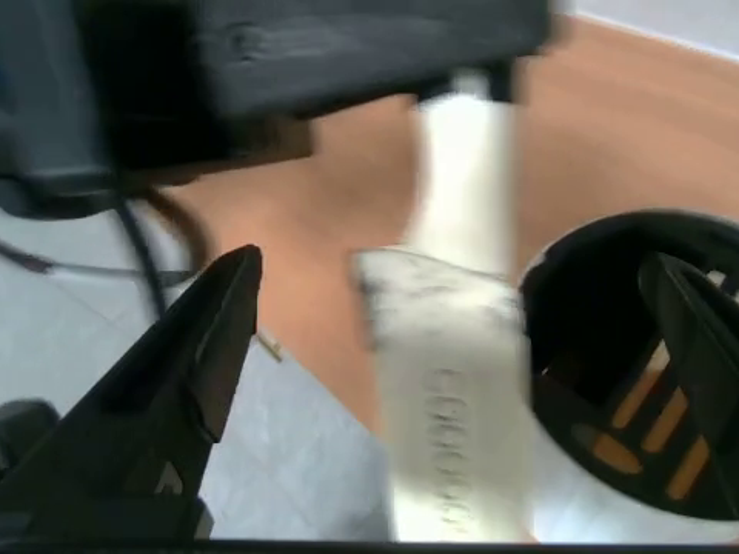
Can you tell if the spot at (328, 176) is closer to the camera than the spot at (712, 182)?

Nope.

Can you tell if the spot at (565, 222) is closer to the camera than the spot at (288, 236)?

Yep.

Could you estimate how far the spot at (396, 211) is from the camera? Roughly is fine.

0.58 meters.

